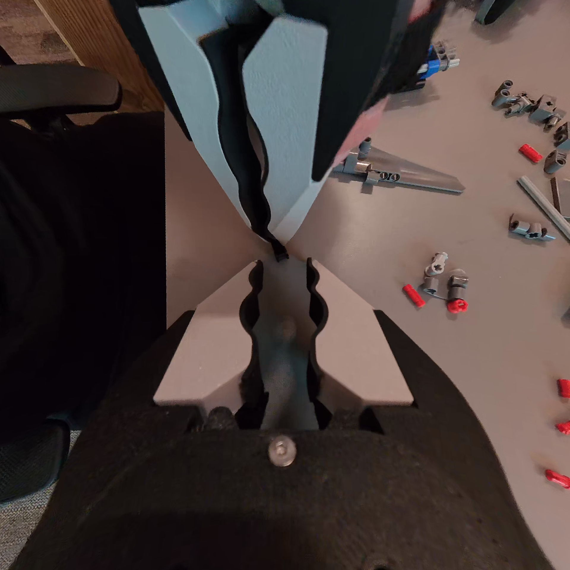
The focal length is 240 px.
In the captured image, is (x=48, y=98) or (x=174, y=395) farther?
(x=48, y=98)

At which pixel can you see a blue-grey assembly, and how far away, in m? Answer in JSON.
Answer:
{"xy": [435, 61], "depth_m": 0.172}

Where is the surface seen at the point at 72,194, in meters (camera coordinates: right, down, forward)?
(-0.227, -0.096, 0.255)

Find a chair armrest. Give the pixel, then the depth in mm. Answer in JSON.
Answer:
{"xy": [58, 89], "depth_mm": 389}

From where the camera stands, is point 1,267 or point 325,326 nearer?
point 325,326

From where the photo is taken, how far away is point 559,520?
4.71 inches

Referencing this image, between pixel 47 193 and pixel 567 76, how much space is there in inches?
18.45

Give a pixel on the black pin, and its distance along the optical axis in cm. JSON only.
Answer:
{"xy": [280, 254], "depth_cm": 15.0}

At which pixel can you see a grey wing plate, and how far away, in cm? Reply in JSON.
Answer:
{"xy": [410, 175], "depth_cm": 17.2}

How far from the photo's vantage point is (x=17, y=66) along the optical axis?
15.49 inches

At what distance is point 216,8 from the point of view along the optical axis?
73 millimetres

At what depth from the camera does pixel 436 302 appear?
0.150 metres

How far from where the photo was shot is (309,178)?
86mm

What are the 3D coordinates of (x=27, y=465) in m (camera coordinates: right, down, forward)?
(-0.273, 0.192, 0.254)

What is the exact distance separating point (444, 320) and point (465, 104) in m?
0.176

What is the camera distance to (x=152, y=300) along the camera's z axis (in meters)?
0.299

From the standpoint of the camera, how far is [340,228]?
0.538ft

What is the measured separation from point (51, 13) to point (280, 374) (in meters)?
0.779

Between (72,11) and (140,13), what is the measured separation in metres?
0.681

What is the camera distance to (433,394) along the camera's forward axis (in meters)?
0.064

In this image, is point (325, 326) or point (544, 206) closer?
point (325, 326)
